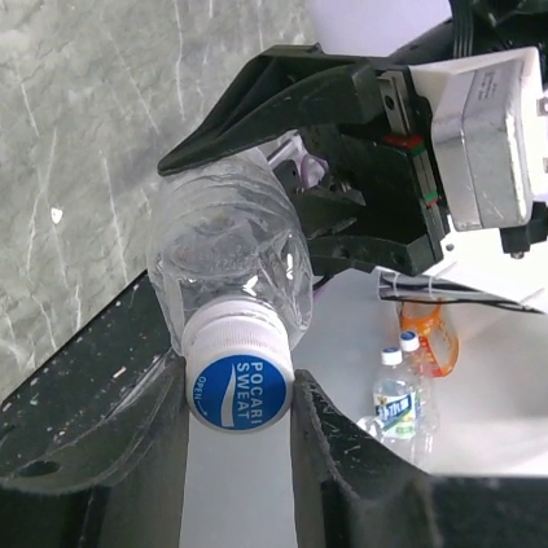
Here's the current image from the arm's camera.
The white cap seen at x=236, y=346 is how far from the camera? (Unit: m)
Depth: 0.129 m.
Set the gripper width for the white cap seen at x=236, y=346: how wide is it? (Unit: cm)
It measures about 2.7 cm.
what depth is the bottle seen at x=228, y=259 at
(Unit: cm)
Estimated at 17.0 cm.
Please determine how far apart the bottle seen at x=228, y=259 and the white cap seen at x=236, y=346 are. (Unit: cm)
4.8 cm or so.
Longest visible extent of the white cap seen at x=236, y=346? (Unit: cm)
3.9 cm, roughly.
